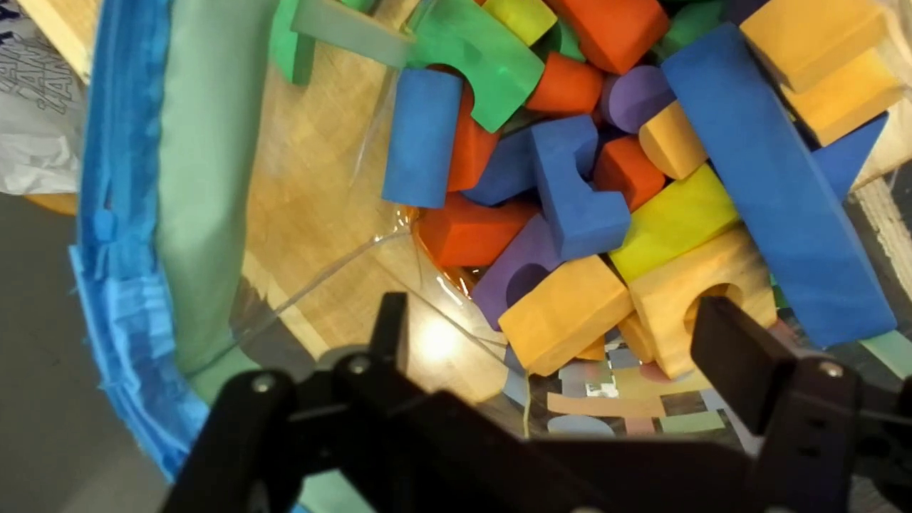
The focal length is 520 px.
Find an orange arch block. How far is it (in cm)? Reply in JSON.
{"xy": [683, 286], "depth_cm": 29.5}
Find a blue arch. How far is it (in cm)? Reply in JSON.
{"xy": [570, 189], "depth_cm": 29.3}
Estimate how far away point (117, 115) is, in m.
0.142
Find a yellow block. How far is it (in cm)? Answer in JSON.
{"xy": [677, 221], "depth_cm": 29.9}
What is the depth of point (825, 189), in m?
0.249
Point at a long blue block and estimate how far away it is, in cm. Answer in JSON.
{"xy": [776, 186], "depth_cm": 25.7}
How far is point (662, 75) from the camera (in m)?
0.293
